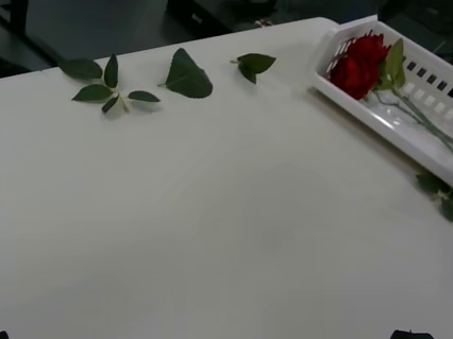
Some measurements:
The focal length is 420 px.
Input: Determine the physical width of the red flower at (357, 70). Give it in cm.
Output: I'd estimate 8.6 cm.
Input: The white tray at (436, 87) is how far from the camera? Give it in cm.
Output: Estimated at 88.7 cm.
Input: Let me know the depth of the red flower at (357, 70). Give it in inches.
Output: Its depth is about 31.4 in.
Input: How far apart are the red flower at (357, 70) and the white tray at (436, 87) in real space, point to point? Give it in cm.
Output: ~22.4 cm
